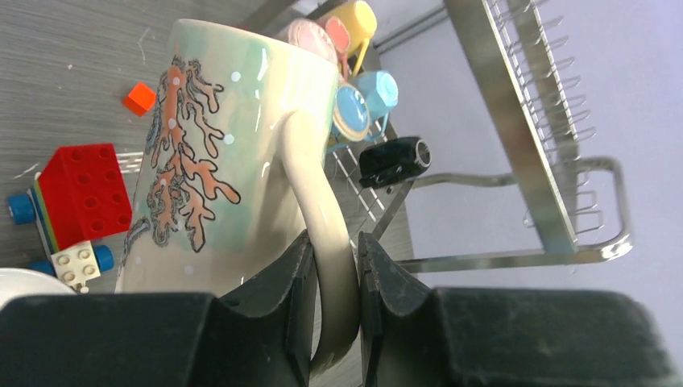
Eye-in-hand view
What's the 3D distance the point at (141, 276) to the point at (252, 62)?
It comes to 95 millimeters.
Please identify which of the point at (193, 250) and the point at (562, 57) is nearest the camera.
The point at (193, 250) sits closer.
How far does the camera sit from the point at (252, 62)?
I'd say 126 millimeters.
